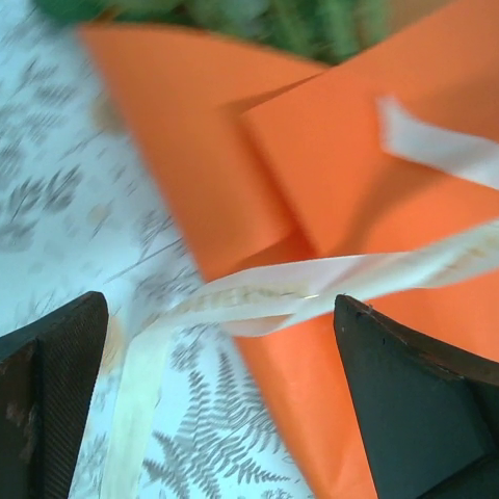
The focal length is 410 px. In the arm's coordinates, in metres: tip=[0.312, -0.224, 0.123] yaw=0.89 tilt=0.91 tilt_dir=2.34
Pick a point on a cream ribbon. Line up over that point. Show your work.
Cream ribbon: pixel (262, 300)
Where the gripper would land: (202, 291)
Error right in the image: about 0.027 m
Error up in the image: about -0.004 m
Image right, in the arm's axes = (cos(yaw), sin(yaw)) = (cos(0.89), sin(0.89)) = (0.629, 0.777)
Image up, in the arm's axes = (-sin(yaw), cos(yaw)) = (-0.777, 0.629)
Move = error right * image right + error up * image up = 0.027 * (0.629, 0.777) + (-0.004) * (-0.777, 0.629) = (0.020, 0.018) m
Goal = tip + move = (0.312, -0.224) + (0.020, 0.018) = (0.332, -0.206) m
Length of the move = sqrt(0.020^2 + 0.018^2) = 0.027 m
Already lined up (within 0.02 m)? 0.027 >= 0.02, so no
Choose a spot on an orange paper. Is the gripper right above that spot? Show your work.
Orange paper: pixel (257, 137)
Where the gripper would land: (202, 291)
Error right in the image: about 0.024 m
Error up in the image: about 0.075 m
Image right, in the arm's axes = (cos(yaw), sin(yaw)) = (cos(0.89), sin(0.89)) = (0.629, 0.777)
Image up, in the arm's axes = (-sin(yaw), cos(yaw)) = (-0.777, 0.629)
Move = error right * image right + error up * image up = 0.024 * (0.629, 0.777) + 0.075 * (-0.777, 0.629) = (-0.043, 0.066) m
Goal = tip + move = (0.312, -0.224) + (-0.043, 0.066) = (0.269, -0.158) m
Length of the move = sqrt((-0.043)^2 + 0.066^2) = 0.079 m
Lined up (within 0.02 m)? 0.079 >= 0.02, so no
